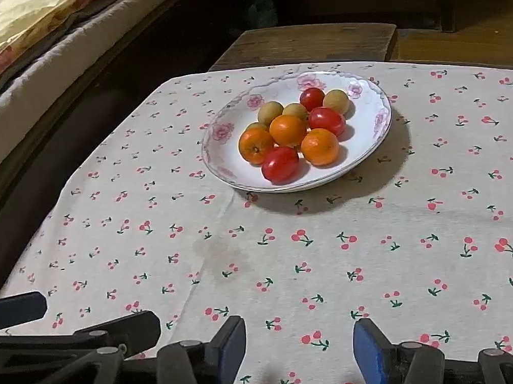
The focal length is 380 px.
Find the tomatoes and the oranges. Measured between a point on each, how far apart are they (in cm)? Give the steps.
Tomatoes: at (280, 164), depth ≈ 32.6 cm
Oranges: at (320, 147), depth ≈ 32.4 cm
Difference across the image ≈ 3.8 cm
Depth difference = 32.6 − 32.4 = 0.2 cm
Distance = √(difference across the image² + depth difference²) = √(3.8² + 0.2²) = 3.8 cm
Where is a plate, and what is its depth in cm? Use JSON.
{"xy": [373, 139], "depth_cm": 32.6}
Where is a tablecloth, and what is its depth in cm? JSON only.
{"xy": [447, 200], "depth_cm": 29.3}
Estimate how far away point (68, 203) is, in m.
0.40
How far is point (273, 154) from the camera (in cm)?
33.0
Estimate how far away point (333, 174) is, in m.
0.29
